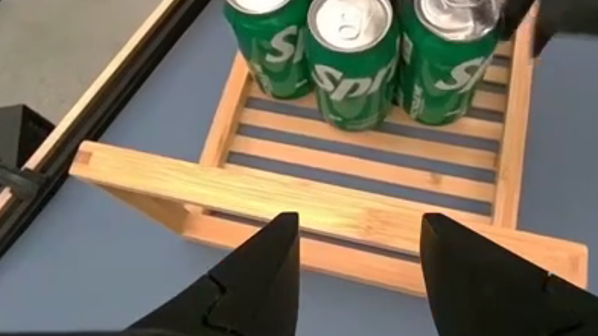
Relative to the end effector, the green can seen at column 451, row 20 falls on the right.
Along where the gripper points, the separation between its tips and the green can seen at column 451, row 20 is 222 mm.
To line the gripper up with the green can seen at column 451, row 20 in its own frame, it must move 25 mm up.
